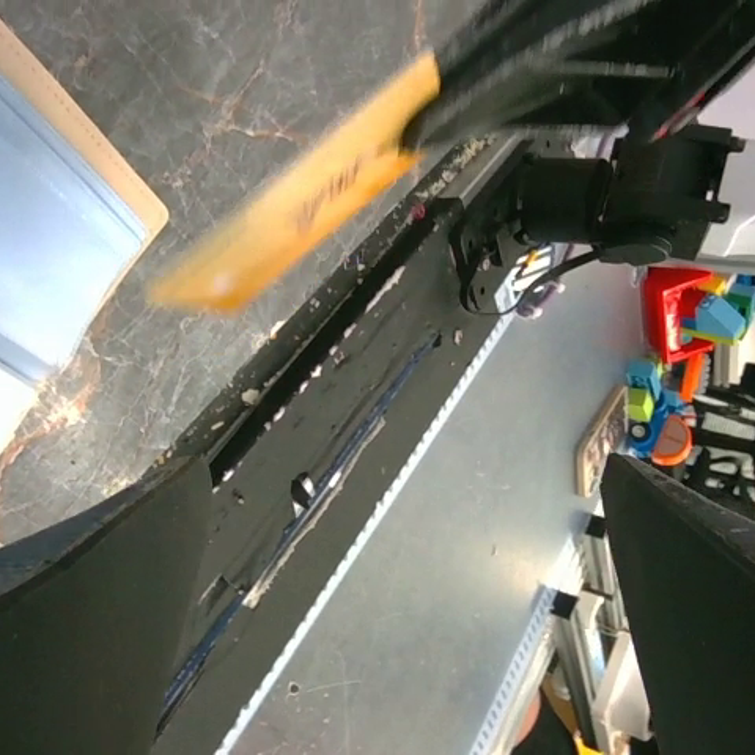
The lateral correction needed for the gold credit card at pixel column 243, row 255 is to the left.
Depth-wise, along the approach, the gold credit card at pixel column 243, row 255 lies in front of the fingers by 2 in.
